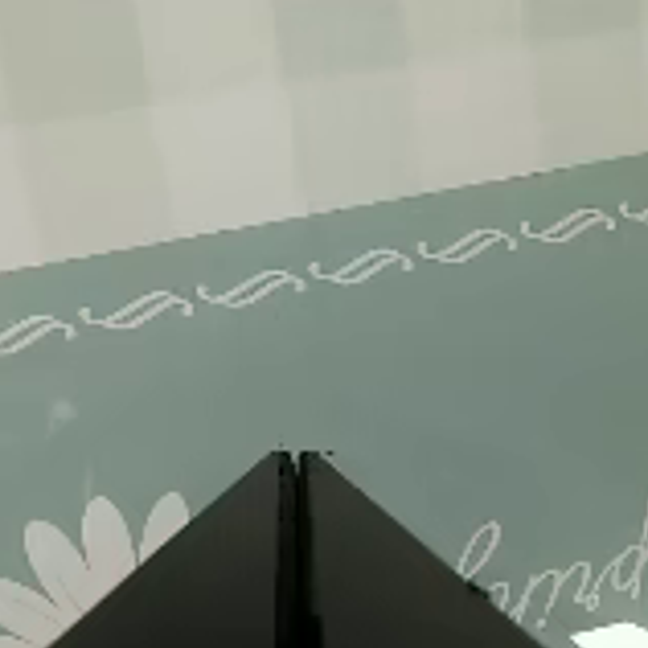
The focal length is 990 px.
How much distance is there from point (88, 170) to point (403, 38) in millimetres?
102

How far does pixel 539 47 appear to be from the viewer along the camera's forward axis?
12.13 inches

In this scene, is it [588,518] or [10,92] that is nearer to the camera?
[10,92]

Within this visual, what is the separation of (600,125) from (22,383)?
19.6 centimetres

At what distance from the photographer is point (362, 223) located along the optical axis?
0.30m

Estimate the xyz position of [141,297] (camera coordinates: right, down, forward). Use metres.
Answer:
(-0.054, -0.008, 0.289)

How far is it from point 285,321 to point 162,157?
0.06 meters

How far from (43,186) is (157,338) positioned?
0.05 meters

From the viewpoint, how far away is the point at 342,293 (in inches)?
11.94

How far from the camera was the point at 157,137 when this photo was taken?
0.28m

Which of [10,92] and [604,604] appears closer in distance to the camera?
[10,92]

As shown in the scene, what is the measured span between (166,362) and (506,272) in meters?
0.11

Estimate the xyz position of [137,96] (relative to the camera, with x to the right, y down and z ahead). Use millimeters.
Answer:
(-53, -65, 281)

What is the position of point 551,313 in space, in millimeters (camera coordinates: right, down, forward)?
(74, -3, 321)

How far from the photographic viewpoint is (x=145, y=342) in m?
0.29

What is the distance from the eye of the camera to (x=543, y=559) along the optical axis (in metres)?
0.33

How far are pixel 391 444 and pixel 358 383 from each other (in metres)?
0.02

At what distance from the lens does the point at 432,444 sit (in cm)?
31.7

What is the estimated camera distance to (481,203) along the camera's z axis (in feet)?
1.02

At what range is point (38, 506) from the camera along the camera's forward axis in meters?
0.29
